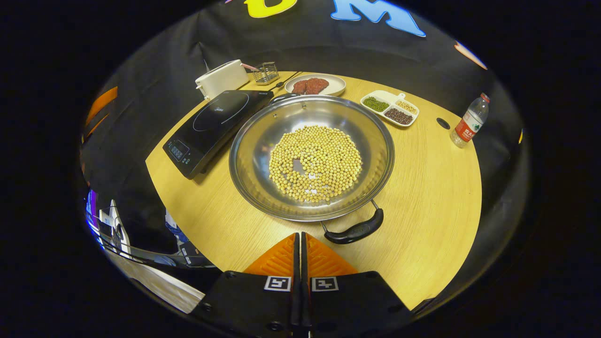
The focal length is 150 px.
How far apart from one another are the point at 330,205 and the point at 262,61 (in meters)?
0.84

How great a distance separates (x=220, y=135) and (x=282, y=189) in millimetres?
213

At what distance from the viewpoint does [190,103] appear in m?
0.81

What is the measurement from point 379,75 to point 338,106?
1.250ft

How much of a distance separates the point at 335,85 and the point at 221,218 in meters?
0.56

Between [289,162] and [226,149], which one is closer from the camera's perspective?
[289,162]

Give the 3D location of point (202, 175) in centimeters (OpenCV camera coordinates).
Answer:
(-25.0, 0.7, 31.9)

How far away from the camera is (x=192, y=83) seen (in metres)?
0.65

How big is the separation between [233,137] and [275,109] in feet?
0.49

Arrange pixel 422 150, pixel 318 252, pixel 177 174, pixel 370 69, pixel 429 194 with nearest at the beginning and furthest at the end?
pixel 318 252 → pixel 429 194 → pixel 422 150 → pixel 177 174 → pixel 370 69

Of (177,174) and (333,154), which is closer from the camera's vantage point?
(333,154)

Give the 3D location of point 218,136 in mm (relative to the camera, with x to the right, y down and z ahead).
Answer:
(-197, -97, 306)

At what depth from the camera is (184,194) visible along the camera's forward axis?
300mm

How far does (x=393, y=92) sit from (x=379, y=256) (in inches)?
22.47

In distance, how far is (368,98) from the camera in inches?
14.47

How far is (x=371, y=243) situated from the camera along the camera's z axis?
0.20 meters

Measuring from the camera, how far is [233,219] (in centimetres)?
25.4

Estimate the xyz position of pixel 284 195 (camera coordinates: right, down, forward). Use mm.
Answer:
(-29, 44, 251)

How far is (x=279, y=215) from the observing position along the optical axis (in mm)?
179

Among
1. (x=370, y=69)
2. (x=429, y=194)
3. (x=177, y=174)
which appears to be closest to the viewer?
(x=429, y=194)

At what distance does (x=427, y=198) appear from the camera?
0.21m

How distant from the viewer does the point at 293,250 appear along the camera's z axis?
0.10m

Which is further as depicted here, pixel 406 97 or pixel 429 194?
pixel 406 97
